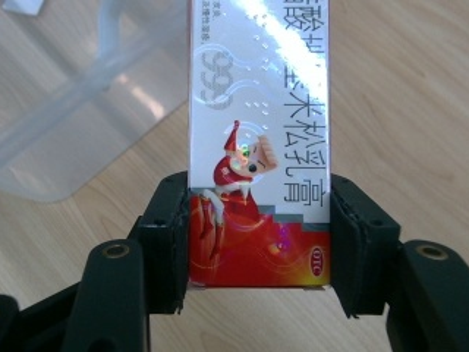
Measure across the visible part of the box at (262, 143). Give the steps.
True size ≈ 4.0 cm
Endpoints: (191, 143), (329, 143)
Size in the image = 329 - 191 = 138 px
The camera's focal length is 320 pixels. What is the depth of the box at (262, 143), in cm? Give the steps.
Distance = focal length * true size / size in the image = 320 * 4.0 / 138 = 9.3 cm
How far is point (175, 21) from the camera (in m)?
0.282
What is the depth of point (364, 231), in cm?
7.4
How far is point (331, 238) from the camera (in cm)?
8.8
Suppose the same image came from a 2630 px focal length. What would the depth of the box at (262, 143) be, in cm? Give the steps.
Distance = focal length * true size / size in the image = 2630 * 4.0 / 138 = 76.2 cm
